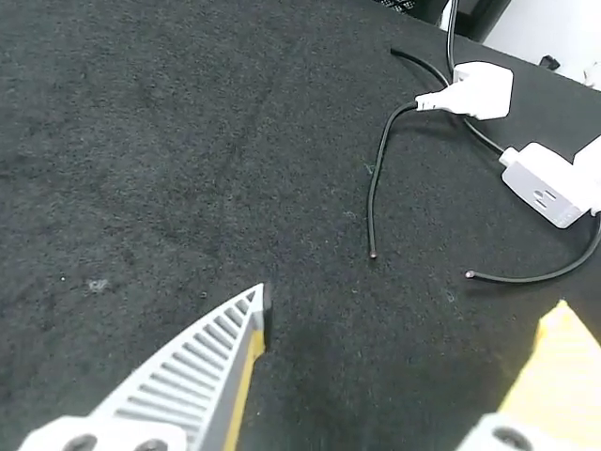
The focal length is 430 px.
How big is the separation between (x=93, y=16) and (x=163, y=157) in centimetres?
11.8

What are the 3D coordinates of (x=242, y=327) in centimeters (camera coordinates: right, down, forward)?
(-1.2, 2.7, 10.9)

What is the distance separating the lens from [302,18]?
1.045ft

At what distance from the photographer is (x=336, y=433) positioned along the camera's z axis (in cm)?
16.7

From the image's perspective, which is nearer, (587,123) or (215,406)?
(215,406)

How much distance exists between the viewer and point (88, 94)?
0.753 ft

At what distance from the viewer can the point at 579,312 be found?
23.0 centimetres

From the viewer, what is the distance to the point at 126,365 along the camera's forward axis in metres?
0.162

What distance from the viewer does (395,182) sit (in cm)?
24.8

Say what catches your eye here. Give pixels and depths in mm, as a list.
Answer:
- two-slot socket (542, 189): 250 mm
- corded plug (475, 89): 267 mm

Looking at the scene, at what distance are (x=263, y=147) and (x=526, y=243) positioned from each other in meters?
0.160

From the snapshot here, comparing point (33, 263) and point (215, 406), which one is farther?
point (33, 263)

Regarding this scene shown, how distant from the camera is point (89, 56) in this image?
245 mm

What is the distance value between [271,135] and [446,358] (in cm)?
14.7

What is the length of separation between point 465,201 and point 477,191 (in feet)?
0.047

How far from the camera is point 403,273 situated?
21.5 cm

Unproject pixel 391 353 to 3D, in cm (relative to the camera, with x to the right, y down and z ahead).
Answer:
(4.5, 6.0, 19.1)

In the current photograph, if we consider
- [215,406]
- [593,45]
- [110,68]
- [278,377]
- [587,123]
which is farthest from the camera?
[593,45]
